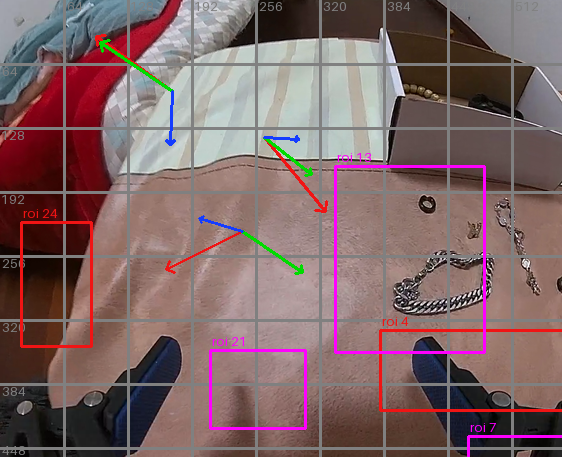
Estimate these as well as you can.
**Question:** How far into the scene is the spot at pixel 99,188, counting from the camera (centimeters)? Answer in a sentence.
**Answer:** In camera coordinates, the spot at pixel 99,188 has a depth of 32.0 cm.

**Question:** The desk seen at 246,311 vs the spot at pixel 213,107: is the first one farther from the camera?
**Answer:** Nope

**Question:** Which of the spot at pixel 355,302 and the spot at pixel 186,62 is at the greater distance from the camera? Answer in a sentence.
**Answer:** Comparing the spot at pixel 186,62 and the spot at pixel 355,302, the more distant object is the spot at pixel 186,62.

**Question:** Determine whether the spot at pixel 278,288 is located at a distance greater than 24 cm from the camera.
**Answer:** Nope

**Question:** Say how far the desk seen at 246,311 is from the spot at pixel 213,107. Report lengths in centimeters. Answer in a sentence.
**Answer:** A straight line from the desk seen at 246,311 to the spot at pixel 213,107 would be 21.5 cm long.

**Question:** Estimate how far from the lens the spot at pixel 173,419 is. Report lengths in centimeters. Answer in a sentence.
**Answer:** From where the picture was taken, the spot at pixel 173,419 is about 14.4 cm away.

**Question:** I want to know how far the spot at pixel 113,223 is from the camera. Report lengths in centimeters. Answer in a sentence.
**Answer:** The camera's distance to the spot at pixel 113,223 comes out to 22.6 cm.

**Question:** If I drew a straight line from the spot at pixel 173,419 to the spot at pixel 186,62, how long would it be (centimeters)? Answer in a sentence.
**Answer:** The estimated distance from the spot at pixel 186,62 to the spot at pixel 173,419 is 45.2 cm.

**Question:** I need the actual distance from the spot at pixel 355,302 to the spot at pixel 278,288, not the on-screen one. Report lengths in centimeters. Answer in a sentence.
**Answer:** As the crow flies, the spot at pixel 355,302 to the spot at pixel 278,288 is 4.9 cm.

